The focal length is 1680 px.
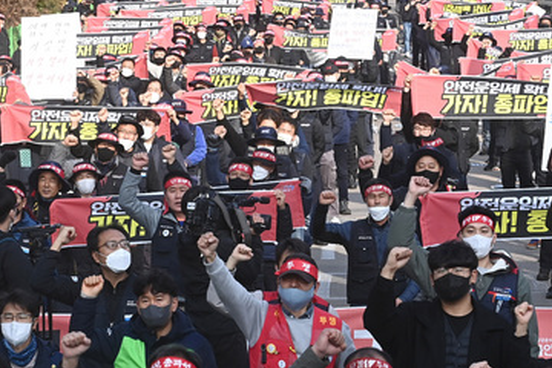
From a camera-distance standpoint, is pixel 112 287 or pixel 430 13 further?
pixel 430 13

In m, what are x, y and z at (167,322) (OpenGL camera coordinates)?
(-0.48, -0.62, -7.48)

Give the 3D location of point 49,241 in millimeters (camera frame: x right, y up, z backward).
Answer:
(-1413, -360, -10575)

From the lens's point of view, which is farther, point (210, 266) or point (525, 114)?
point (525, 114)

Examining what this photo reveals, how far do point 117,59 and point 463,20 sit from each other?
891cm

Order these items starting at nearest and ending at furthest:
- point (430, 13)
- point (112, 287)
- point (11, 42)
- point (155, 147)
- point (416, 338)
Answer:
point (416, 338), point (112, 287), point (155, 147), point (11, 42), point (430, 13)

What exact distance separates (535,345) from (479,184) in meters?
13.2

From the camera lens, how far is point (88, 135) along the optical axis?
16110 millimetres

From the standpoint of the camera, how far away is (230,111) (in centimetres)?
1704

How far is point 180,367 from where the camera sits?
5.99m

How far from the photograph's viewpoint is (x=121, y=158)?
12972mm

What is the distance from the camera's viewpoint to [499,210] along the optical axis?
39.3ft

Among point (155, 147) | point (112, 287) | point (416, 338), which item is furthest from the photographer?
point (155, 147)

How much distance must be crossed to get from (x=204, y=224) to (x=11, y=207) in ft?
5.03

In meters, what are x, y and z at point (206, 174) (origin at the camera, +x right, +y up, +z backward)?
(-0.62, 0.09, -14.94)

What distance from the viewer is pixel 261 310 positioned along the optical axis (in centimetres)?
767

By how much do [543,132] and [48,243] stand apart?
8025mm

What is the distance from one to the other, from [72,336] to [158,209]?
18.8ft

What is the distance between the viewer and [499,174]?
22.1m

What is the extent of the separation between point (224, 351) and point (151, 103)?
7.61 m

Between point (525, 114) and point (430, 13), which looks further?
point (430, 13)

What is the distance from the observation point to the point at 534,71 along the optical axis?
18619mm

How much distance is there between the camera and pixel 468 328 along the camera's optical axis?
708 centimetres
